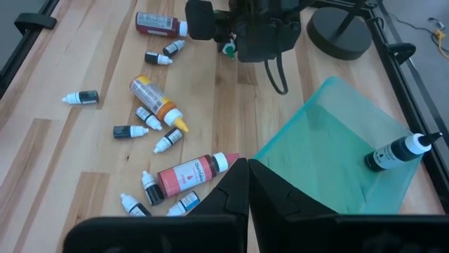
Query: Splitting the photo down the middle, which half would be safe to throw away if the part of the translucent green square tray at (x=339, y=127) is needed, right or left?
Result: left
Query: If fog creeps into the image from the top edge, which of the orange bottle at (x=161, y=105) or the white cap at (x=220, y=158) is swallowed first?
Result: the orange bottle
